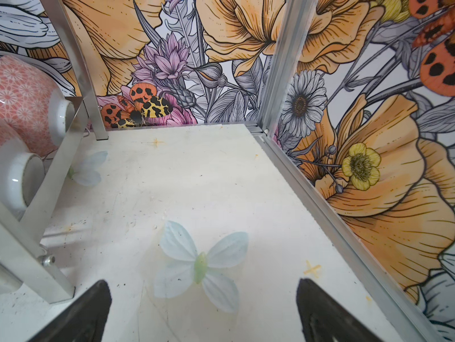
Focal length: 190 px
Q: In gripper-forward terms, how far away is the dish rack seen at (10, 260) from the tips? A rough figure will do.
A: Approximately 3 cm
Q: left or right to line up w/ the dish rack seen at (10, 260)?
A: Left
